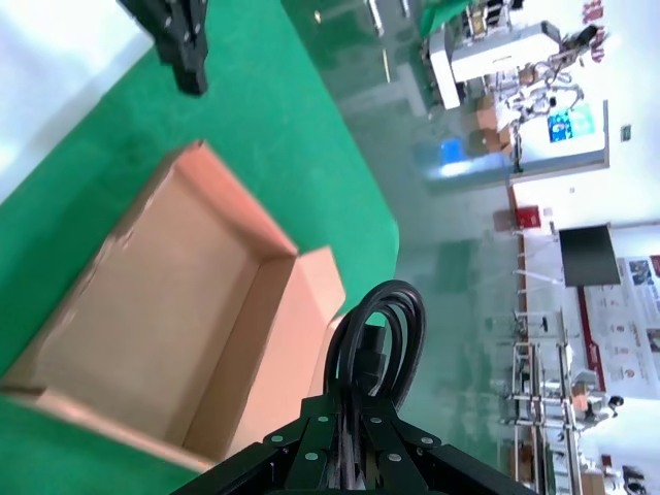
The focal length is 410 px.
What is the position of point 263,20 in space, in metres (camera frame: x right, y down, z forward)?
(-0.098, -0.327, 0.571)

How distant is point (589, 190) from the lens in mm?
6245

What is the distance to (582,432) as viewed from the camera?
4.330 meters

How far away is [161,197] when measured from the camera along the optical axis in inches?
15.49

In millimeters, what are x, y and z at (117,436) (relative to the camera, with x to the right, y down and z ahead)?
(-151, 132, 281)

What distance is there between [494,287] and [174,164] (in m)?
5.419

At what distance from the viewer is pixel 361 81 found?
9.475ft

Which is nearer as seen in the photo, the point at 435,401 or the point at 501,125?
the point at 435,401

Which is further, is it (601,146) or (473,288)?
(601,146)

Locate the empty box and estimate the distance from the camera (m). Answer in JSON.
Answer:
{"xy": [155, 299], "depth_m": 0.377}

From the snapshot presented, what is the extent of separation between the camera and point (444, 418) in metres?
3.267

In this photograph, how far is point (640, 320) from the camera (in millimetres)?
4974

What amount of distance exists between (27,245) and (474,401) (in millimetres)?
4148

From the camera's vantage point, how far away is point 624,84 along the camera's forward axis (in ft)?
17.742

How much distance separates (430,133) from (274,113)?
388.7 cm

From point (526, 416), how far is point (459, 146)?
3261mm

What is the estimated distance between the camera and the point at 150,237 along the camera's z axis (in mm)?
379

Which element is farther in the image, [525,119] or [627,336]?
[525,119]
